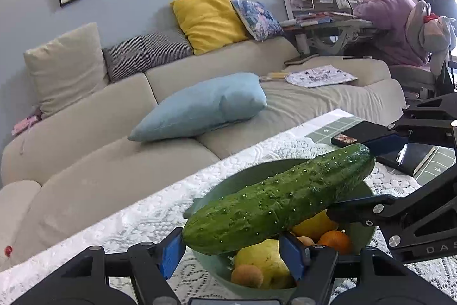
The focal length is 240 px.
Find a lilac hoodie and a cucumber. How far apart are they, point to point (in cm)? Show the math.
Lilac hoodie: at (389, 11), depth ≈ 88.2 cm
Cucumber: at (232, 223), depth ≈ 13.4 cm
Difference across the image ≈ 132.9 cm
Depth difference = 88.2 − 13.4 = 74.8 cm
Distance = √(difference across the image² + depth difference²) = √(132.9² + 74.8²) = 152.5 cm
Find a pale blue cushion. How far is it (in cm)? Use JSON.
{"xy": [204, 107], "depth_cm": 67.7}
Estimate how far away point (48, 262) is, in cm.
35.7
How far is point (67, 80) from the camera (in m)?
0.916
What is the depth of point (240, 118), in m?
0.698
